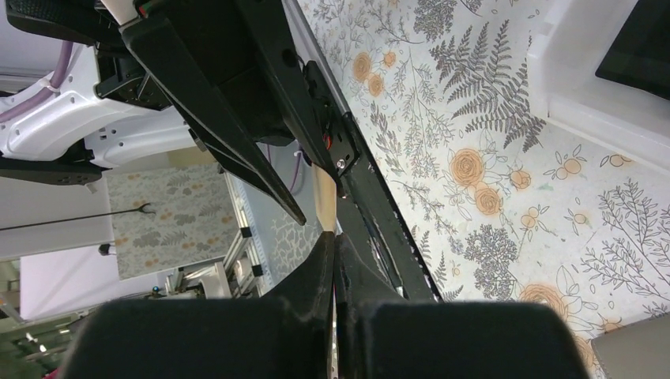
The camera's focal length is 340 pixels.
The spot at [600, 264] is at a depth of 26.7 cm.
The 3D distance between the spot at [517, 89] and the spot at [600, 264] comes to 16.1 cm.
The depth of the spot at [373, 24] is 44.6 cm.
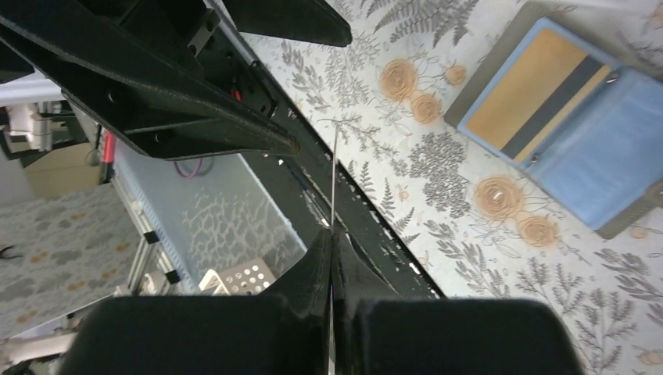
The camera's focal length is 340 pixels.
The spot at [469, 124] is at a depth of 27.4 cm.
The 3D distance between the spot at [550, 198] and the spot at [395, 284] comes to 18.5 cm.
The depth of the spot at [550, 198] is 27.5 cm.
